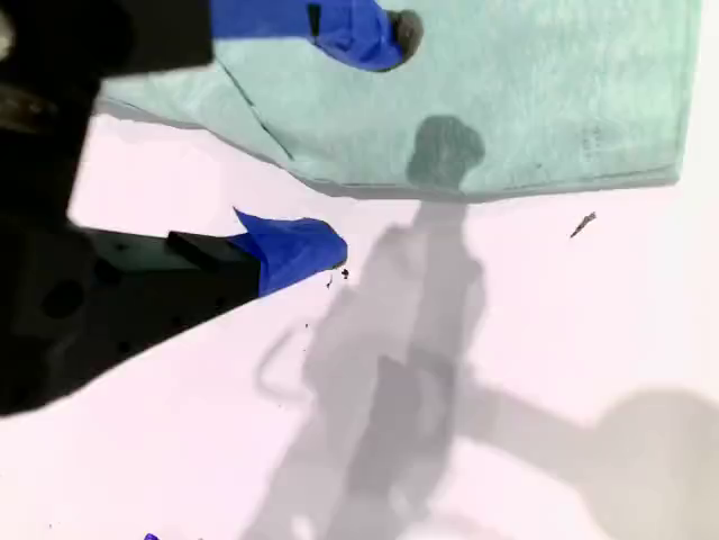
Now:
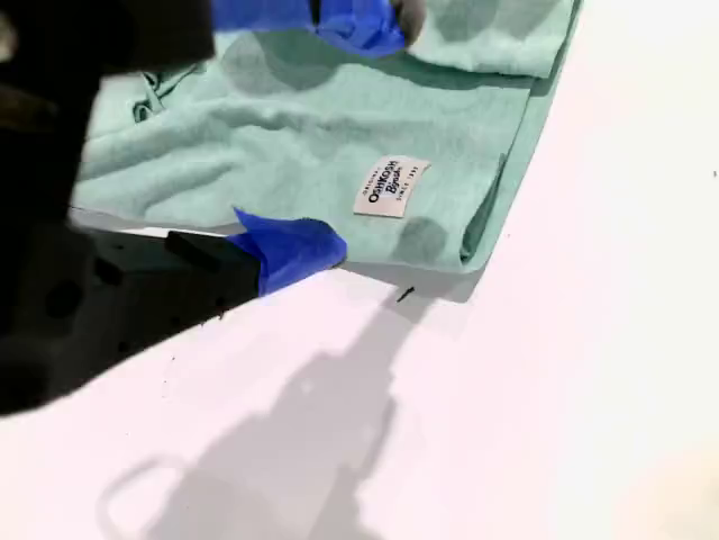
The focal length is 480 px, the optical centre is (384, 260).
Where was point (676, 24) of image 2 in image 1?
out of view
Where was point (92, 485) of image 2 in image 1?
[256, 469]
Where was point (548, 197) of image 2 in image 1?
out of view
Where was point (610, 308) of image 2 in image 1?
out of view
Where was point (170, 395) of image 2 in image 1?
[307, 382]
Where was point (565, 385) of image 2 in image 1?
out of view
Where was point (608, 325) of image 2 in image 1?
out of view
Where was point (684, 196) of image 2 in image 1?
out of view
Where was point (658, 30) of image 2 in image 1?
out of view
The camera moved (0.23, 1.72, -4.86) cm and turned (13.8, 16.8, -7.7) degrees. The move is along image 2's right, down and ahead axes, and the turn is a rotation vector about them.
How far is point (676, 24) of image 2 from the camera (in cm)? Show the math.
Match in image 1: out of view, so can't triangulate
Depth by eye ≈ 16.1 cm
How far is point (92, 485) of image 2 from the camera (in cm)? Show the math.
Match in image 1: (256, 469)
Lens distortion: too large to triangulate
Depth by eye ≈ 16.9 cm
